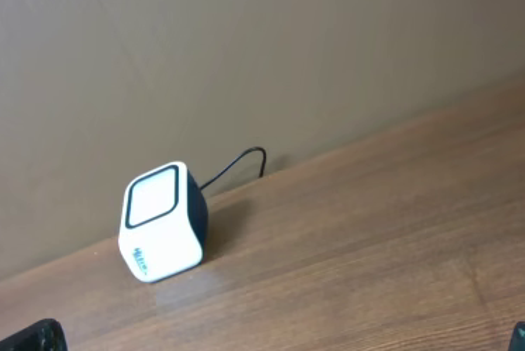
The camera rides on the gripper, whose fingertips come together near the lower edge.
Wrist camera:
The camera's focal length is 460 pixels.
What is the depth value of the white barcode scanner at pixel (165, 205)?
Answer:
about 521 mm
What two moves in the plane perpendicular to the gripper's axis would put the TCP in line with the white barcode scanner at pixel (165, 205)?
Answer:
142 mm to the left, 177 mm down
